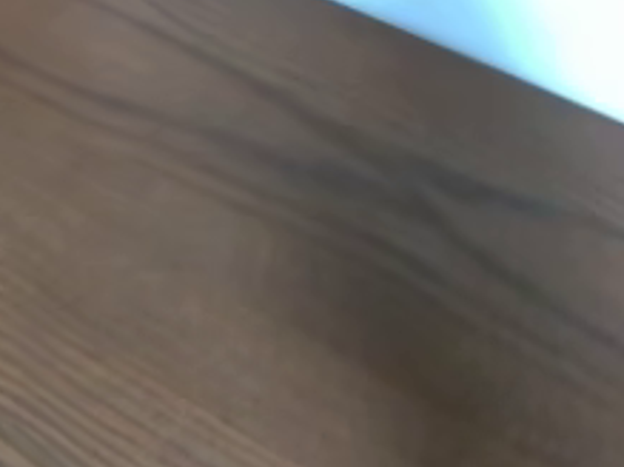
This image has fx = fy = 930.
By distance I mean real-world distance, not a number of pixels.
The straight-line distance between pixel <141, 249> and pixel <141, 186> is 4.1 centimetres.
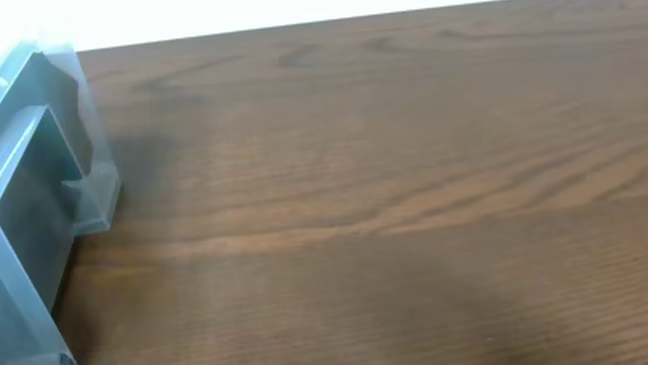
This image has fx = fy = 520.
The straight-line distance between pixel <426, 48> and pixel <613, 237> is 28.5 centimetres.
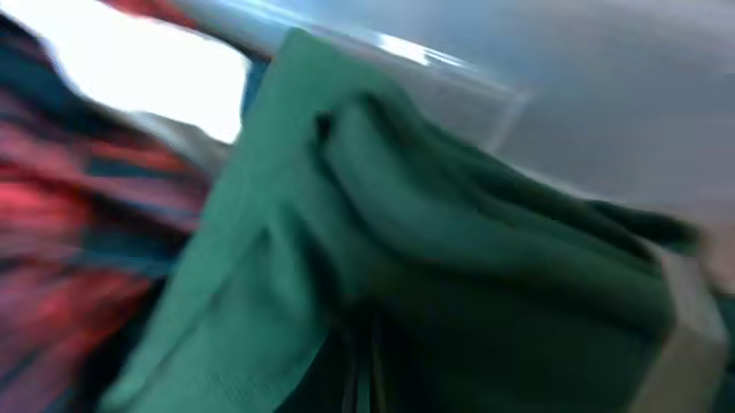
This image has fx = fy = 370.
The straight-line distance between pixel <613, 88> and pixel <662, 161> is 4.0 centimetres.
